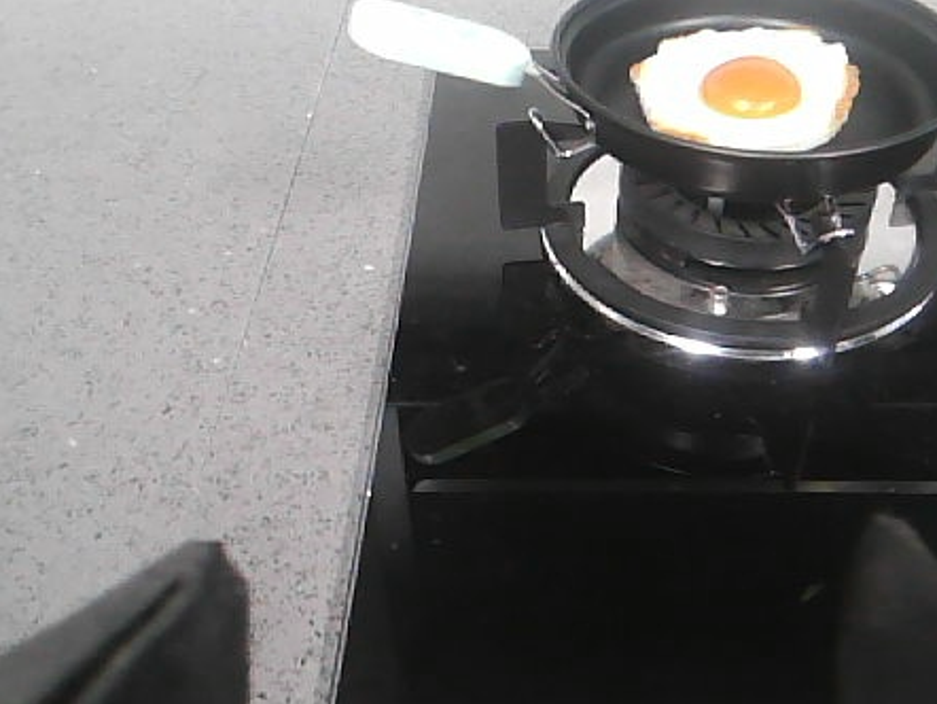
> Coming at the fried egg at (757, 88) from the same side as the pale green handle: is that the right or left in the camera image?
left
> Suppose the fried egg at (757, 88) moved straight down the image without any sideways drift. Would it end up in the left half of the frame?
no
